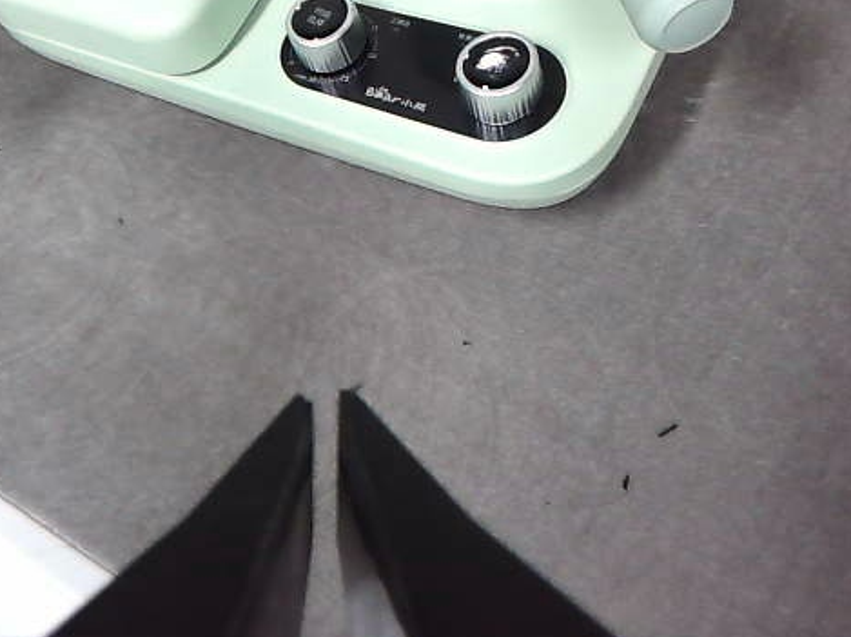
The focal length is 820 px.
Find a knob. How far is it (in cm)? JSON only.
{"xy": [325, 24], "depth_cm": 35.9}
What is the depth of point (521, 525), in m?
0.314
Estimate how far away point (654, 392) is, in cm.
32.2
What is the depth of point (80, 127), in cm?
47.9
